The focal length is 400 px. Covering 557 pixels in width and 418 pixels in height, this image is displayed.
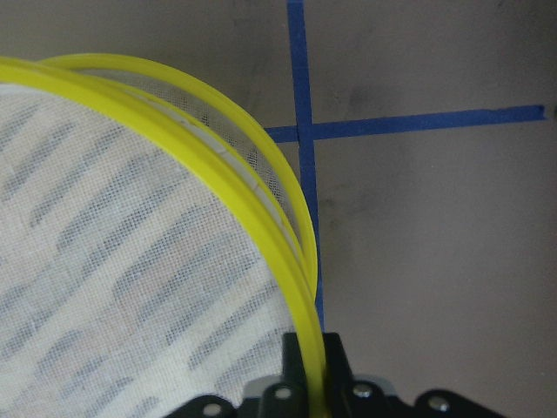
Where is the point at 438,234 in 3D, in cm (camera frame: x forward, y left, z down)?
(27.2, -10.5, 1.9)

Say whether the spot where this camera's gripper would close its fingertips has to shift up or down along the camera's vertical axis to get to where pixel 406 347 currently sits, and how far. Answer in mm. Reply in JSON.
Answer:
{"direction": "down", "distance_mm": 42}

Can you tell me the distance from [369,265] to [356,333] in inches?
2.06

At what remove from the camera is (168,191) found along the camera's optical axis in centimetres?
15.9

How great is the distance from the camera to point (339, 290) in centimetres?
27.9

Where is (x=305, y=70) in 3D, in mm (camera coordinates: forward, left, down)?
(247, -14, -83)

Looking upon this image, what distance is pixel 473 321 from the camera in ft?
0.942

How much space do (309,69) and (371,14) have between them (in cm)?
4.9

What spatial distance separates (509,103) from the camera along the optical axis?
0.255 m

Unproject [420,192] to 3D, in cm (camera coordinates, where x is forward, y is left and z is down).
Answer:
(26.6, -9.1, -0.9)

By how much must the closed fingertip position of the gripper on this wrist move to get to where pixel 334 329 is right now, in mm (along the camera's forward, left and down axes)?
(126, -25, 27)

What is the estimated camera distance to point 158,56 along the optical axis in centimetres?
24.4

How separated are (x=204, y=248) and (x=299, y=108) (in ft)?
0.411

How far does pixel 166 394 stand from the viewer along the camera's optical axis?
0.178 m

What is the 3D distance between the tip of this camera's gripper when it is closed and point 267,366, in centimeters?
2.0

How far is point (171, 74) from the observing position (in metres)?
0.205

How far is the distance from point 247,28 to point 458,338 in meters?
0.255

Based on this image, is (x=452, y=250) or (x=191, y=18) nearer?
(x=191, y=18)

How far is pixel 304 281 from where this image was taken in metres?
0.135

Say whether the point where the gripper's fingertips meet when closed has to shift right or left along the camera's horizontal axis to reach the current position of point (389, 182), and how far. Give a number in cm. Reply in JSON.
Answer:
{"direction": "right", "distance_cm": 5.8}

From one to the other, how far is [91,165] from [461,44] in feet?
0.726

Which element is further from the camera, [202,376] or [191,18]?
[191,18]

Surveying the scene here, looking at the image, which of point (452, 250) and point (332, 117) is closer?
point (332, 117)

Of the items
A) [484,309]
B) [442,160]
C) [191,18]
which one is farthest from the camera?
[484,309]

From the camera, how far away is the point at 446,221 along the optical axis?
27.1 cm

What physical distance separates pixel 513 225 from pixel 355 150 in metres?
0.121

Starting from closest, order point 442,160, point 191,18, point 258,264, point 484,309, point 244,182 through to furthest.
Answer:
point 244,182, point 258,264, point 191,18, point 442,160, point 484,309
